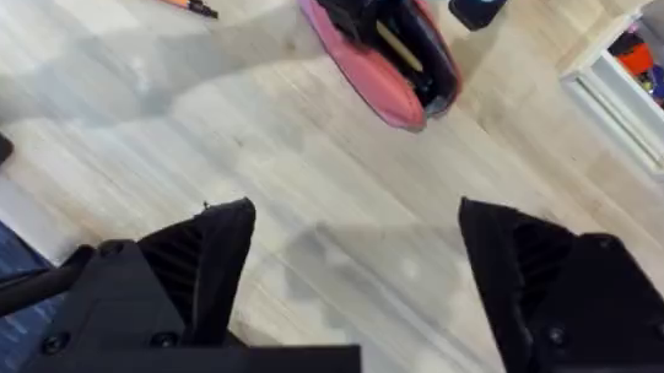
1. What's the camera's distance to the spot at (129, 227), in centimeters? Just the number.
52.6
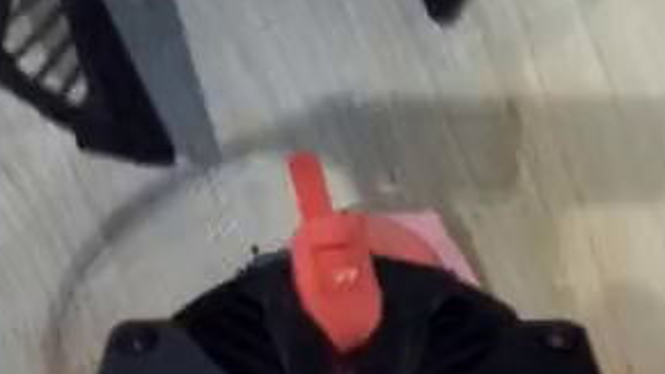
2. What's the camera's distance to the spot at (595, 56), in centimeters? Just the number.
28.7
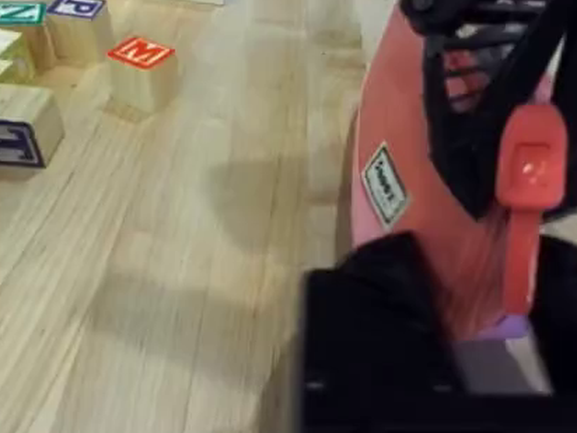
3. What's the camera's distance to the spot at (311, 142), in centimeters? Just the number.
31.9
